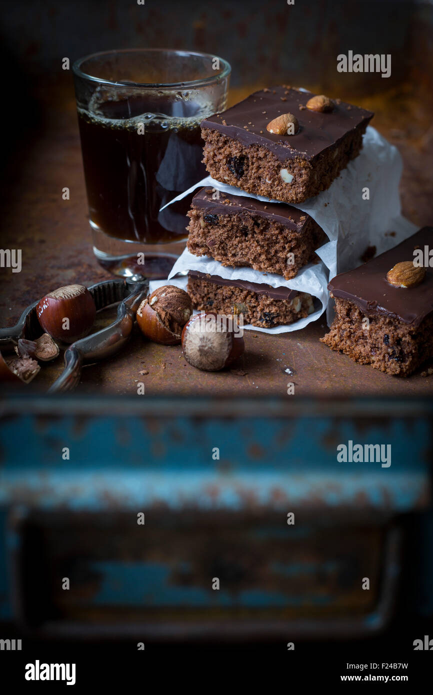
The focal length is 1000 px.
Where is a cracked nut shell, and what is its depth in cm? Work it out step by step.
Position in the image: (165, 315)
Endpoints: (152, 340), (178, 287)
Span in pixels = √((178 − 152)² + (340 − 287)²) = 59 px
True span ≈ 2.3 cm
Distance from the camera = focal length × true span ÷ span in pixels = 1000 × 2.3 ÷ 59 = 39.0 cm
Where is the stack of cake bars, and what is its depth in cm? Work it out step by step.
Position in the image: (273, 180)
Endpoints: (229, 313), (302, 92)
Span in pixels = √((302 − 229)² + (313 − 92)²) = 233 px
True span ≈ 9.3 cm
Distance from the camera = focal length × true span ÷ span in pixels = 1000 × 9.3 ÷ 233 = 39.9 cm
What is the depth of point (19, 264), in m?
0.44
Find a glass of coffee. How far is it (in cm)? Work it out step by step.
Position in the image: (144, 149)
Endpoints: (129, 276), (156, 48)
Span in pixels = √((156 − 129)² + (276 − 48)²) = 230 px
True span ≈ 9.7 cm
Distance from the camera = focal length × true span ÷ span in pixels = 1000 × 9.7 ÷ 230 = 42.2 cm
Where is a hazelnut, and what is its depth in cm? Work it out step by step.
Position in the image: (211, 342)
Endpoints: (182, 331), (242, 353)
Span in pixels = √((242 − 182)² + (353 − 331)²) = 64 px
True span ≈ 2.4 cm
Distance from the camera = focal length × true span ÷ span in pixels = 1000 × 2.4 ÷ 64 = 37.5 cm
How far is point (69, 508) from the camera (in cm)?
25.5
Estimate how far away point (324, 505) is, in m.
0.26
